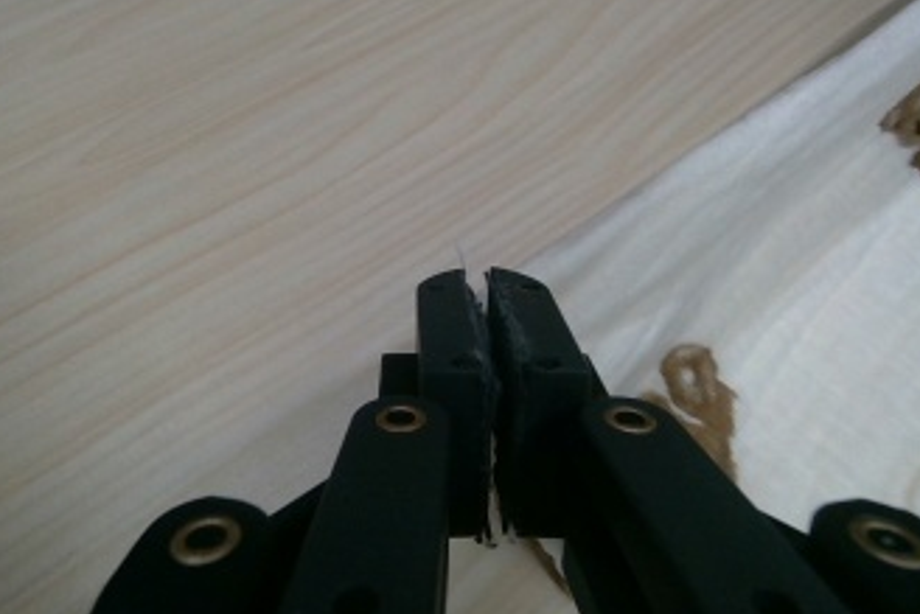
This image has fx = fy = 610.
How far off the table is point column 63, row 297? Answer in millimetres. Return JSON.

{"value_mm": 0}

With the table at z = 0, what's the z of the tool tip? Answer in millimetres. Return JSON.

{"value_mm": 60}

